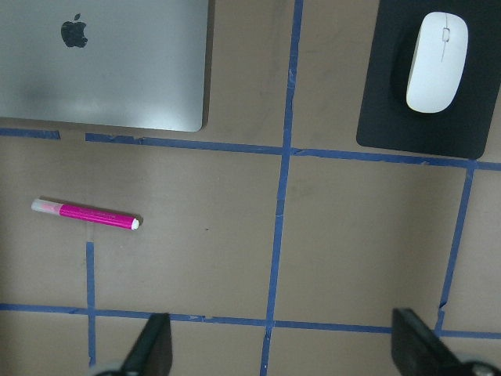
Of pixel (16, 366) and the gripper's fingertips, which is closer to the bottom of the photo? Pixel (16, 366)
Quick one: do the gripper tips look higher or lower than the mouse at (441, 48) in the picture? Lower
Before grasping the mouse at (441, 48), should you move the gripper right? Yes
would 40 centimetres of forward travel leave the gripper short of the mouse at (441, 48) No
